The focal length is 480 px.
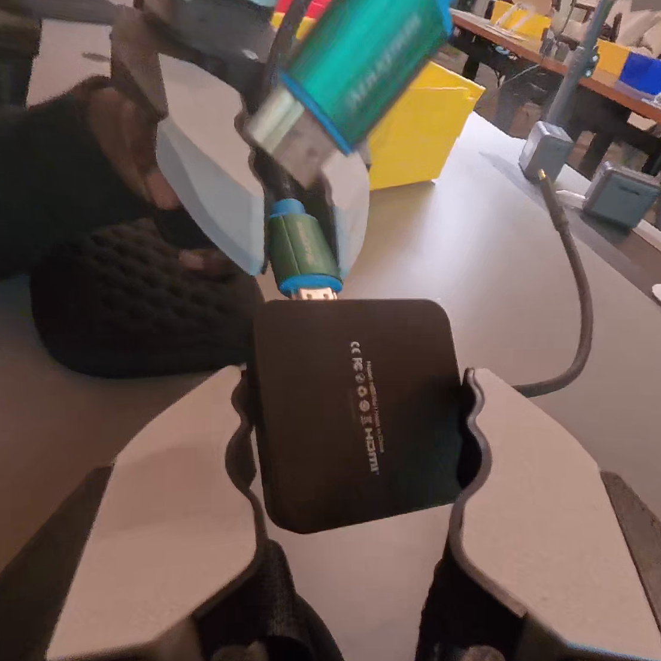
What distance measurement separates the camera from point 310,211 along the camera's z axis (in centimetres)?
17.5

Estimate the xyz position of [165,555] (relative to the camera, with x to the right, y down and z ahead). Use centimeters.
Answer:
(-2.5, 3.4, 7.1)

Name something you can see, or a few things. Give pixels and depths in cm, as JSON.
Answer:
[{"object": "switch", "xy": [356, 411], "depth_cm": 12.3}]

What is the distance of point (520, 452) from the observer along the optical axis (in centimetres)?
9.0

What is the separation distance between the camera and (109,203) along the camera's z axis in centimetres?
28.0

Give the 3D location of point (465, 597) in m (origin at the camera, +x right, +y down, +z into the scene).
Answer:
(0.020, 0.040, 0.065)

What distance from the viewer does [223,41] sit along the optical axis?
207 millimetres

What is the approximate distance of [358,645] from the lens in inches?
6.85

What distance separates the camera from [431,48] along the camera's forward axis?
130 millimetres

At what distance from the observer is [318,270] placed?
14.7cm

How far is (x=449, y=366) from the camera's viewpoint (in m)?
0.138
